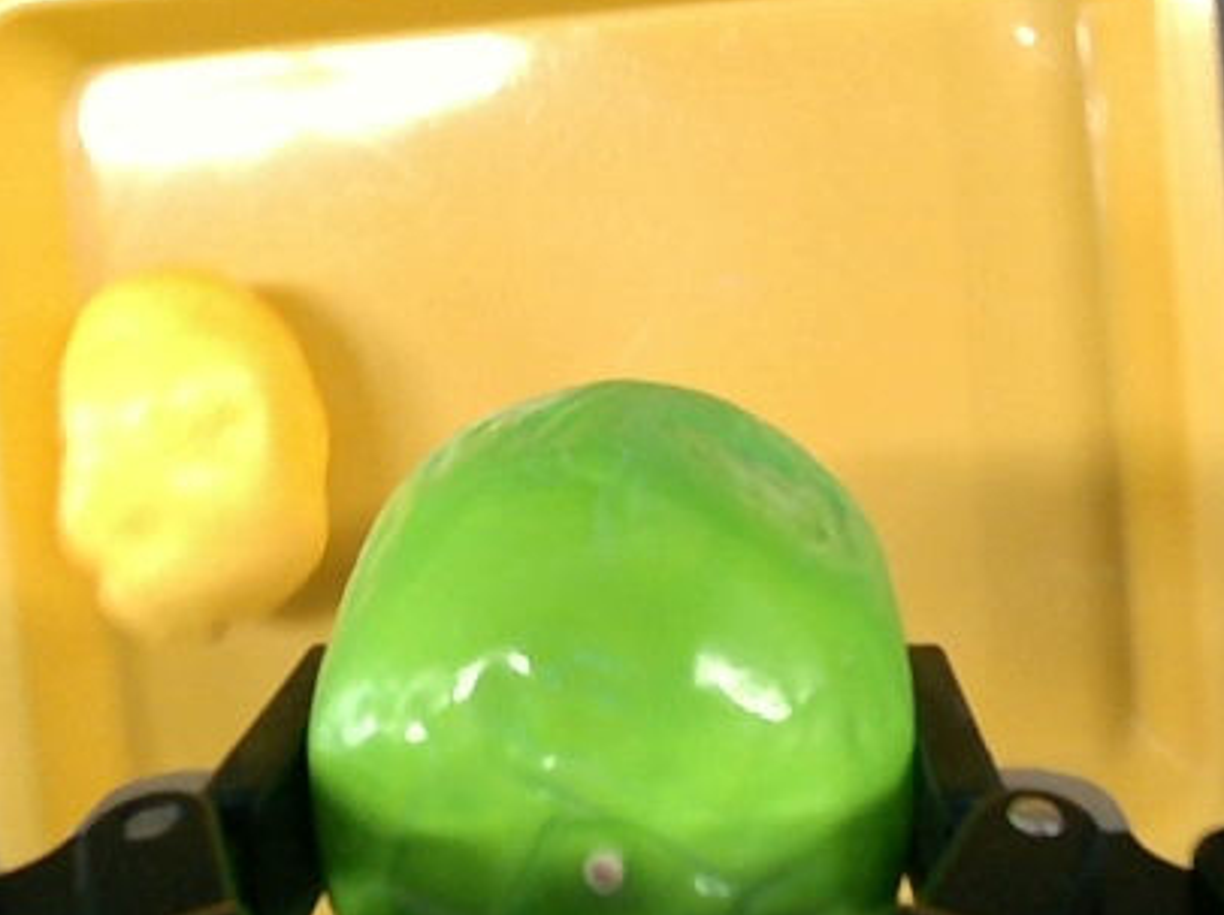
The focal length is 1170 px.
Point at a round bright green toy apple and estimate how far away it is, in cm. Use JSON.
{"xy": [615, 717], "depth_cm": 11.2}
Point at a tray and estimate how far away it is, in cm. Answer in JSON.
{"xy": [841, 149], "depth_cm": 31.7}
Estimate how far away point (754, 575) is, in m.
0.122
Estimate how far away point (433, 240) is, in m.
0.321
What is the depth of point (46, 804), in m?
0.301
